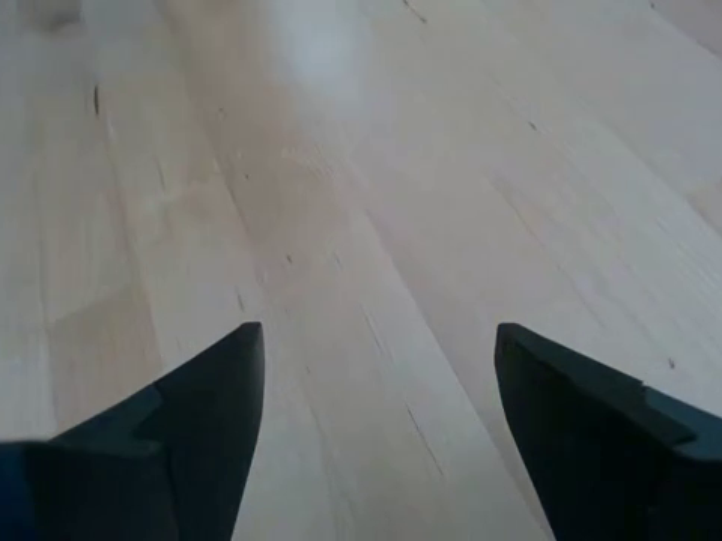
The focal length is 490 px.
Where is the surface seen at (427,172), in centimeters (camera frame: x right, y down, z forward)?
(2.5, -3.8, 19.0)

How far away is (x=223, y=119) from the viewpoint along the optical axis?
227mm

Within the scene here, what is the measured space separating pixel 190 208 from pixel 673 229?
18.0 centimetres

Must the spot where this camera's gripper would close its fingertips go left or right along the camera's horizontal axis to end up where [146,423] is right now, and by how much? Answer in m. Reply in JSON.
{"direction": "left", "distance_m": 0.032}

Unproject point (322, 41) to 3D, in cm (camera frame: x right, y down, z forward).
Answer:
(-1.9, -11.1, 23.5)

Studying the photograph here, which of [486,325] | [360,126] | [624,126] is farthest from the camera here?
[360,126]

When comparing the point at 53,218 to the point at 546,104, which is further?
the point at 53,218

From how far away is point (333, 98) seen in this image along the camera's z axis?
0.22 metres

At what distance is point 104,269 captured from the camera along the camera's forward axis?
7.98 inches

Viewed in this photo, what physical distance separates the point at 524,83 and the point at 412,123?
0.05 m

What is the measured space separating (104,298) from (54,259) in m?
0.04

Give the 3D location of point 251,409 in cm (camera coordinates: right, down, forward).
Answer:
(-2.1, 2.6, 9.1)

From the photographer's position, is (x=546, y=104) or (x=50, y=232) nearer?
(x=546, y=104)

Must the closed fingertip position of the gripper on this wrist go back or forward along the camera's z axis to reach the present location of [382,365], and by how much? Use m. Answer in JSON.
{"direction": "forward", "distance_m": 0.051}

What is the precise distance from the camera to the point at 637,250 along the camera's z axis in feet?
0.52

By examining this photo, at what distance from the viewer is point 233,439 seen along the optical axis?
0.263 ft

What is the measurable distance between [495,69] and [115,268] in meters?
0.18

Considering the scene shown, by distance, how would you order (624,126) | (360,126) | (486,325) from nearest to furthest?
(486,325) → (624,126) → (360,126)

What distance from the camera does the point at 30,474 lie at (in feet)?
0.11

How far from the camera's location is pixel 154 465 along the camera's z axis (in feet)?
0.17

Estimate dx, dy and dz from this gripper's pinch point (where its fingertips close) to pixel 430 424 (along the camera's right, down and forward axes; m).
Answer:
(0.016, 0.028, 0.040)

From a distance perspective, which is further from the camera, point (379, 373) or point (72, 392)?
point (72, 392)

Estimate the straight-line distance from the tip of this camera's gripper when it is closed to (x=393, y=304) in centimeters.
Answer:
6.0

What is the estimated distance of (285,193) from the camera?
0.655 ft

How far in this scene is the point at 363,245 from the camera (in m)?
0.18

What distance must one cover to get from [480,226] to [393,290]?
0.04 meters
